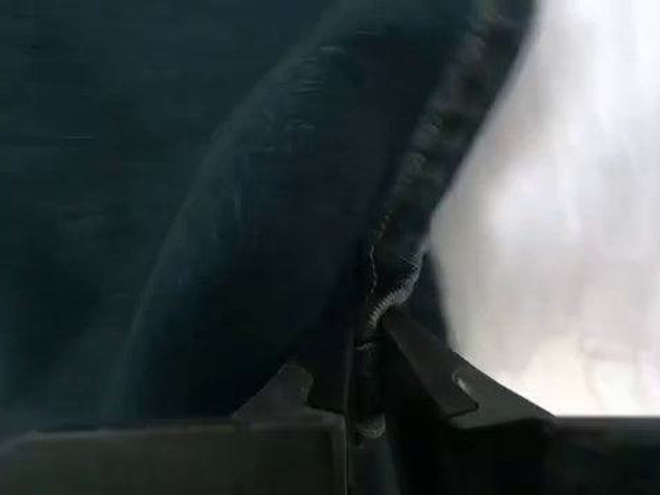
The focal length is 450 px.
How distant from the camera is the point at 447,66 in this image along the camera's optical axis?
0.140 m

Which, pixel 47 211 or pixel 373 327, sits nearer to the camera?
pixel 373 327

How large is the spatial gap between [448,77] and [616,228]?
3.06 inches

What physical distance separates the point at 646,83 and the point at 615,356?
9.3cm

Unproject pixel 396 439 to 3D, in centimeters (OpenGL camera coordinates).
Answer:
(1.2, -3.5, -8.0)

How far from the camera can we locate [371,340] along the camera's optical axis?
0.090m

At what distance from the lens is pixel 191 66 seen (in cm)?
16.2

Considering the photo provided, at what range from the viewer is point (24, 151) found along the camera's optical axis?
0.558 feet

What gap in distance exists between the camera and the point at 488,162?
0.161 meters

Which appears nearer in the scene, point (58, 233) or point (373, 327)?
point (373, 327)

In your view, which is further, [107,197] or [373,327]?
[107,197]

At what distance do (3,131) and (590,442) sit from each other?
21.0cm

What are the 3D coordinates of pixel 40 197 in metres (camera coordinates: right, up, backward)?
(-0.112, 0.019, -0.170)

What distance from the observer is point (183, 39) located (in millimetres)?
162

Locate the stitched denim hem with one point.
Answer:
(410, 227)

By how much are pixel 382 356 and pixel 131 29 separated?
154 millimetres

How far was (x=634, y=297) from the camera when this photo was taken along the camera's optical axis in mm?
151

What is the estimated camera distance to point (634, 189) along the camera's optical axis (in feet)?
0.494
